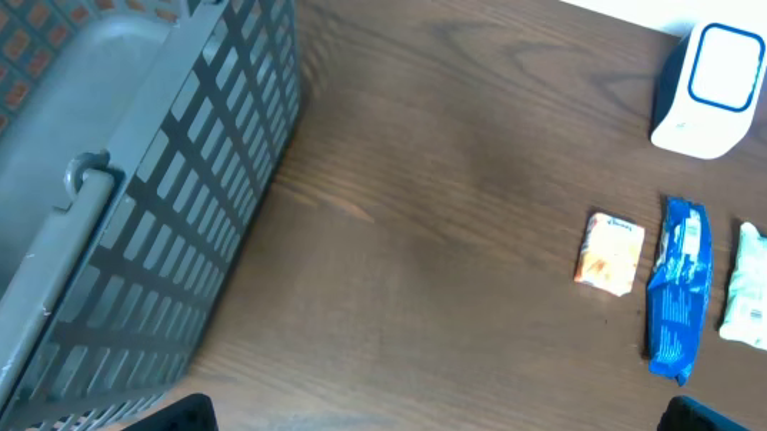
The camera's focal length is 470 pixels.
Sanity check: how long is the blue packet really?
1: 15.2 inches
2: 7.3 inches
2: 7.3 inches
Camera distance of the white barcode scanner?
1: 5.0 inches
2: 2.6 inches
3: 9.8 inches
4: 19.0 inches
4: 19.0 inches
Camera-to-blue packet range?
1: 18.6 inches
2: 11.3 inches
1: 18.6 inches
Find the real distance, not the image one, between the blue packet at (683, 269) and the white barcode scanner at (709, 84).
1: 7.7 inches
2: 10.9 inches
1: 7.7 inches
